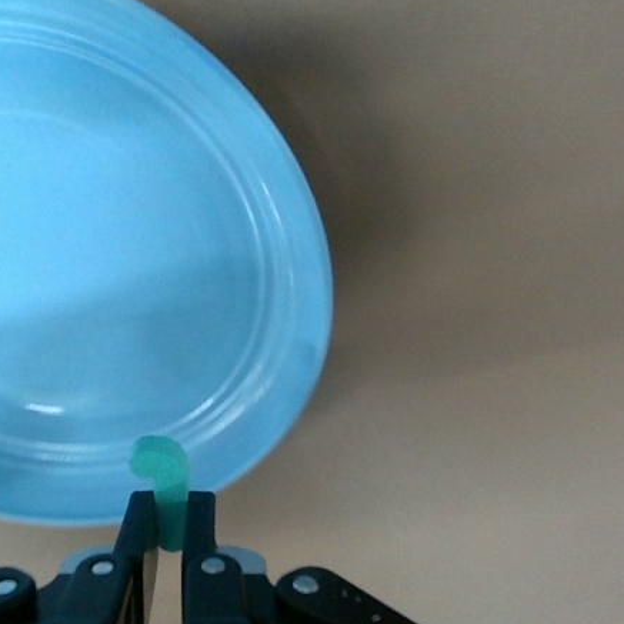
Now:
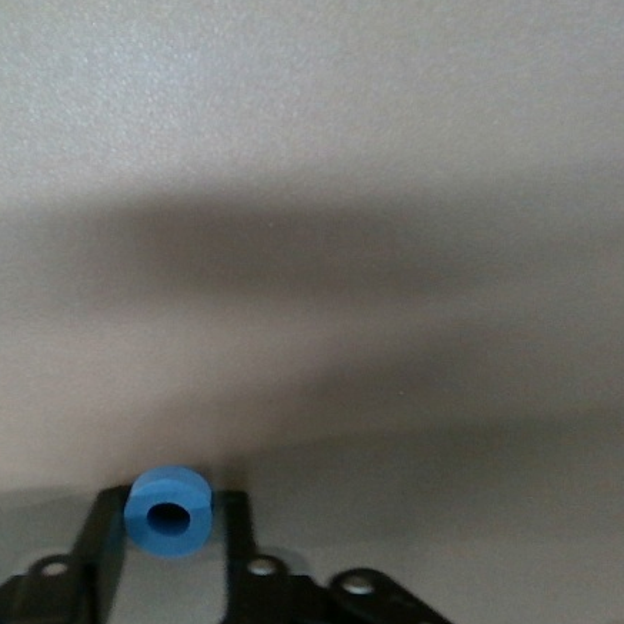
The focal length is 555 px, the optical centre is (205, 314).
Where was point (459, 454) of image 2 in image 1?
out of view
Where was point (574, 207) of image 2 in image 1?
out of view
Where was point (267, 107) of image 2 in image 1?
out of view
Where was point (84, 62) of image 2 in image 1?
out of view
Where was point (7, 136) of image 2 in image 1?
out of view
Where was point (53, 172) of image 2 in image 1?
out of view
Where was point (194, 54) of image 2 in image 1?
out of view
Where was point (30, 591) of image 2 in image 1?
on the gripper
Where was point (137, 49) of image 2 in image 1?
out of view
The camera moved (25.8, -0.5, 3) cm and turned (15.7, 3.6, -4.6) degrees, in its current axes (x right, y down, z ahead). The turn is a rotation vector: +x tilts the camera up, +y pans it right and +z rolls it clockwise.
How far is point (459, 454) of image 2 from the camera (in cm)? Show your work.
Match in image 1: out of view, so can't triangulate
Depth by eye ≈ 15.0 cm
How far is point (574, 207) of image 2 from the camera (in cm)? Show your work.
Match in image 1: out of view, so can't triangulate
Depth by eye ≈ 13.3 cm
